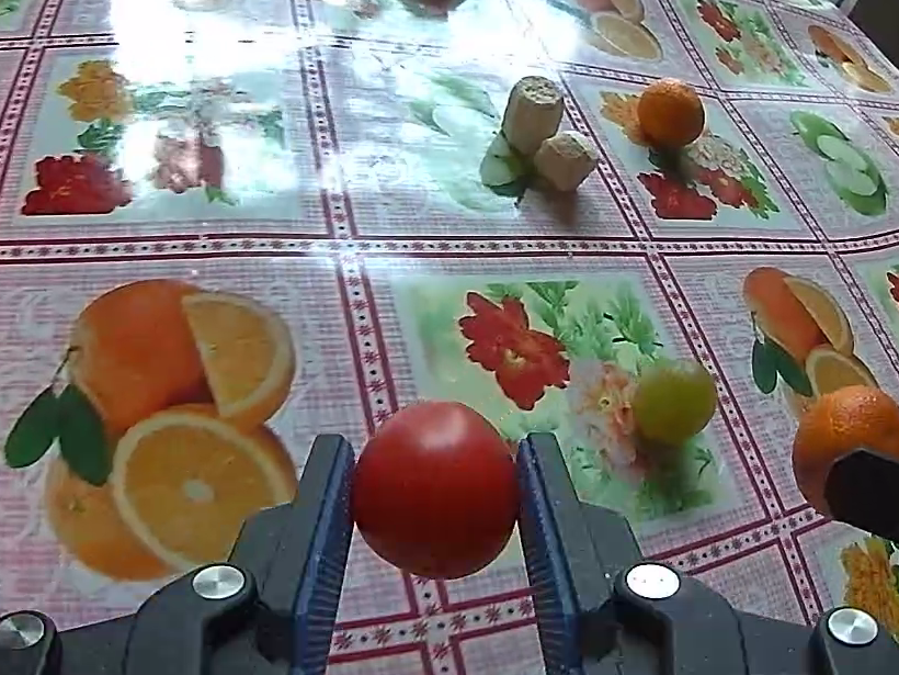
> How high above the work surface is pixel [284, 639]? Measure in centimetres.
approx. 8.0 centimeters
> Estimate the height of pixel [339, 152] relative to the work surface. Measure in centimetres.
approx. 0.0 centimeters
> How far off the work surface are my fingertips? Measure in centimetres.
approx. 4.7 centimeters
